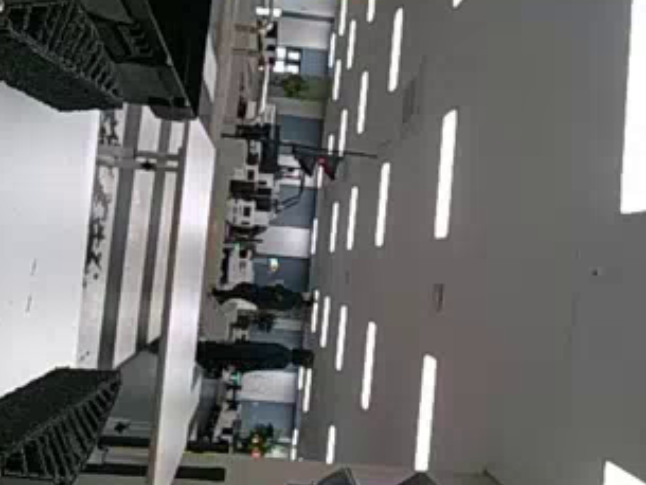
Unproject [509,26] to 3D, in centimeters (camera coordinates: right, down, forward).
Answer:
(148.3, -173.2, 374.5)

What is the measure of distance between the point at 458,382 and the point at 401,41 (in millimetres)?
5236

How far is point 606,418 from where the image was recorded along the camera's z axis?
2.31 m

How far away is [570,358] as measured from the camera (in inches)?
102.74

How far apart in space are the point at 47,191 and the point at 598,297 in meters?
2.63

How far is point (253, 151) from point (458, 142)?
571.3 cm

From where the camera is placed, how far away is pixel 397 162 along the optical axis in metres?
6.66

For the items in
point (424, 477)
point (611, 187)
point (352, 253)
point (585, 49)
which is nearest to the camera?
point (424, 477)

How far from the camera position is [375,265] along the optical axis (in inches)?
284.54

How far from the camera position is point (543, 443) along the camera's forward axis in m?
2.76

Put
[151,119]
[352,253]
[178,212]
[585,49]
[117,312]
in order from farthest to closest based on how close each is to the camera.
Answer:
[352,253]
[151,119]
[117,312]
[585,49]
[178,212]

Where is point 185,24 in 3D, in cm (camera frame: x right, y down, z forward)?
(-15.9, -25.2, 51.5)

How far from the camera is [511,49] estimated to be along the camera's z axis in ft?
12.05

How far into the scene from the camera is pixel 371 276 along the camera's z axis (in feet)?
24.16

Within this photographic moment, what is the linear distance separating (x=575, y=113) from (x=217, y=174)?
5519mm

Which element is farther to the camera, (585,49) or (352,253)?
(352,253)

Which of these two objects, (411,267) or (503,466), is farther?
(411,267)

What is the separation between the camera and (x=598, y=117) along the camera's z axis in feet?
8.53

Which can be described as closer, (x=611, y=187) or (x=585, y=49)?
(x=611, y=187)

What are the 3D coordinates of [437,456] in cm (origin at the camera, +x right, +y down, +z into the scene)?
(101.3, 191.5, 417.4)

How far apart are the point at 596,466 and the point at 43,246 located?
270.5 cm

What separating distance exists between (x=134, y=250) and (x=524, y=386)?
286.8 cm

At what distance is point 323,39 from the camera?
11.13m
